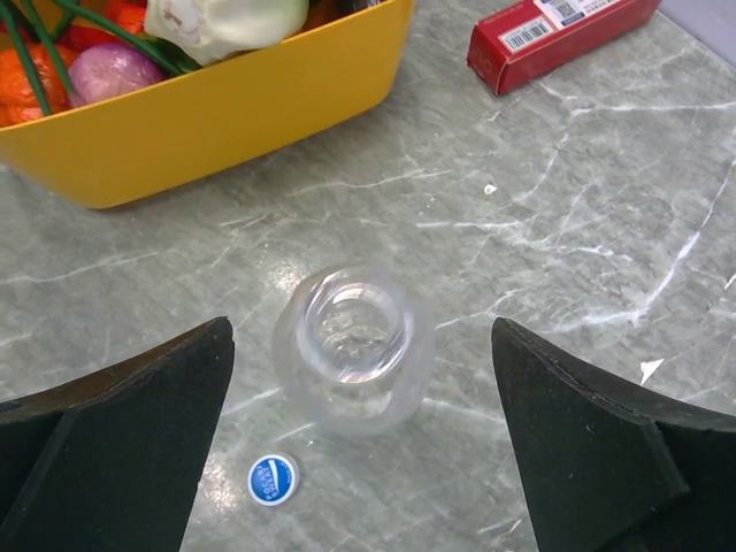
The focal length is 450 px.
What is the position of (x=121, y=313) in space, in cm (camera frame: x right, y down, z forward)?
(-18.0, 2.8, 31.7)

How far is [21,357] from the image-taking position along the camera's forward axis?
304mm

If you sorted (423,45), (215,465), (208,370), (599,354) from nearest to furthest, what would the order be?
(208,370)
(215,465)
(599,354)
(423,45)

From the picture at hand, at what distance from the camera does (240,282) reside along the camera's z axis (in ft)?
1.078

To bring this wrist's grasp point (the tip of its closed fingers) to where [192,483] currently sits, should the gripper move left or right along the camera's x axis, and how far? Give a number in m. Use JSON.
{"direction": "left", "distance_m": 0.043}

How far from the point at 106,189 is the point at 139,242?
47 mm

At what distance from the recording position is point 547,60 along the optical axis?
0.387 m

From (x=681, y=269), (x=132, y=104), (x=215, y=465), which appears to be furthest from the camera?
(x=681, y=269)

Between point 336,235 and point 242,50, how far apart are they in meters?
0.145

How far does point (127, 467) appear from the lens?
3.48 inches

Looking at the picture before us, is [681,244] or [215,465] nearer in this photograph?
[215,465]

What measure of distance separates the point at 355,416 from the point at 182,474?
0.652 ft

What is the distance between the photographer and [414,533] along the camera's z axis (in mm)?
282

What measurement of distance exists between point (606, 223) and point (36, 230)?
43.9cm

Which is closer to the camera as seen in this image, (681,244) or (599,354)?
(599,354)

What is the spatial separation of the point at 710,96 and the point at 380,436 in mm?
418

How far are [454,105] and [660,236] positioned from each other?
19.9cm

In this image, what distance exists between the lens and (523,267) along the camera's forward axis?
13.52 inches

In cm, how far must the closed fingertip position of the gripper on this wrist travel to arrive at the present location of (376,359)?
17.2

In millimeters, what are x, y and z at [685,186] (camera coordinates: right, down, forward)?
(259, -72, 374)

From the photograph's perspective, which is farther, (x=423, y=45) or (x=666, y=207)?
(x=423, y=45)

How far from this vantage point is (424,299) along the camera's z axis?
33.1cm

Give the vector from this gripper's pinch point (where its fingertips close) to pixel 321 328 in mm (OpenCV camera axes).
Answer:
(-34, 20, 172)

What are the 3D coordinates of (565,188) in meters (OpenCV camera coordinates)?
(0.154, -0.070, 0.368)

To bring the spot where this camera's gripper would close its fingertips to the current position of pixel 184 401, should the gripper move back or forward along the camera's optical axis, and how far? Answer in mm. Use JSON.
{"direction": "back", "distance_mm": 36}

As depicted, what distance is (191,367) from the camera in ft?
0.384

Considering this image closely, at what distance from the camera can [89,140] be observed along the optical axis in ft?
0.830
